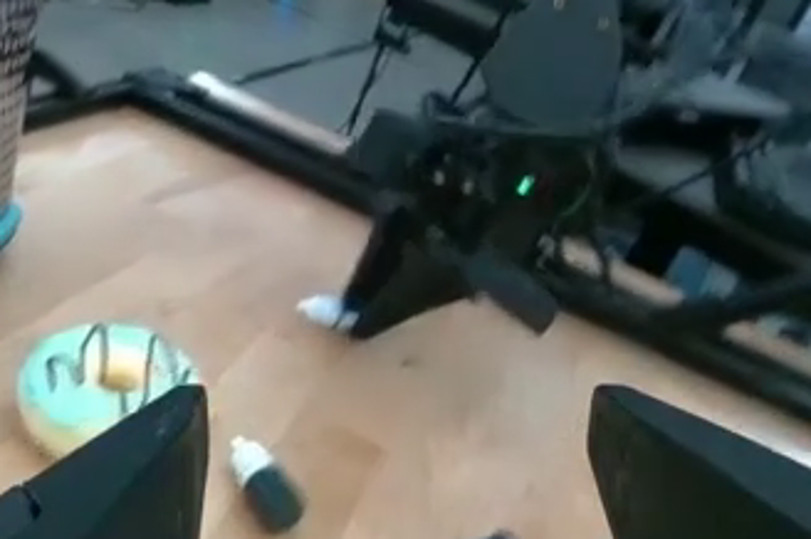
Operator: Is the small bottle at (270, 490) positioned on the right of my jaws? Format: JSON
Robot: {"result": false}
Operator: Which vertical direction in image space increases the gripper's clearance from the small bottle? Format: JSON
Robot: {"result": "up"}
